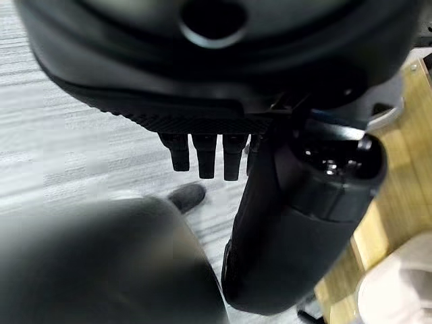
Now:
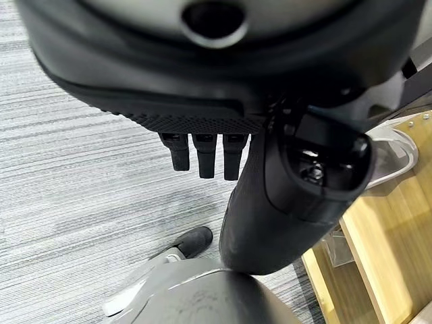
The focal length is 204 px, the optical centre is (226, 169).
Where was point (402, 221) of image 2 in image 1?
hidden
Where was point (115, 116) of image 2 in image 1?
hidden
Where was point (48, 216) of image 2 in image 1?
[39, 167]
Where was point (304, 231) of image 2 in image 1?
on the gripper
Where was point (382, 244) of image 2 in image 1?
hidden
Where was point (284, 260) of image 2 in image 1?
on the gripper
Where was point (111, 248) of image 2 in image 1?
[102, 201]
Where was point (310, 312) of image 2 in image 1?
hidden
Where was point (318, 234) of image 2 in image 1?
on the gripper
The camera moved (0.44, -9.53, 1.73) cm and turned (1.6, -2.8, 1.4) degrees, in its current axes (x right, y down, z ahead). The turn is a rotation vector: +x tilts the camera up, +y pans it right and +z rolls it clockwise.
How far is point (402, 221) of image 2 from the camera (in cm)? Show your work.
Same point in image 1: hidden, so can't triangulate
Depth by eye ~ 39.5 cm
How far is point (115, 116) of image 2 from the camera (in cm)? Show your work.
Same point in image 1: hidden, so can't triangulate
Depth by eye ~ 57.4 cm
